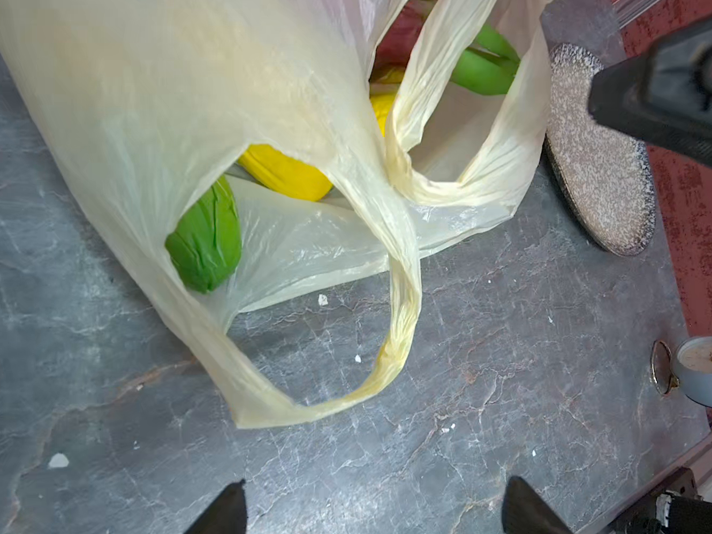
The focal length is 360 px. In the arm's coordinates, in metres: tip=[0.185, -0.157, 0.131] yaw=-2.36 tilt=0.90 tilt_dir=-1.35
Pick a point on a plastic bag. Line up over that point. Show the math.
Plastic bag: pixel (198, 87)
Going straight down, the gripper lands at: (249, 445)
Error right in the image ~ -0.052 m
Error up in the image ~ 0.121 m
Image right, in the arm's axes = (cos(yaw), sin(yaw)) = (cos(-2.36), sin(-2.36)) = (-0.710, -0.704)
Image up, in the arm's axes = (-sin(yaw), cos(yaw)) = (0.704, -0.710)
Move = error right * image right + error up * image up = -0.052 * (-0.710, -0.704) + 0.121 * (0.704, -0.710) = (0.122, -0.049) m
Target = tip + move = (0.185, -0.157) + (0.122, -0.049) = (0.307, -0.206) m
Length of the move = sqrt(0.122**2 + (-0.049)**2) = 0.131 m
Lined up before moving (within 0.02 m)? 0.131 >= 0.02, so no
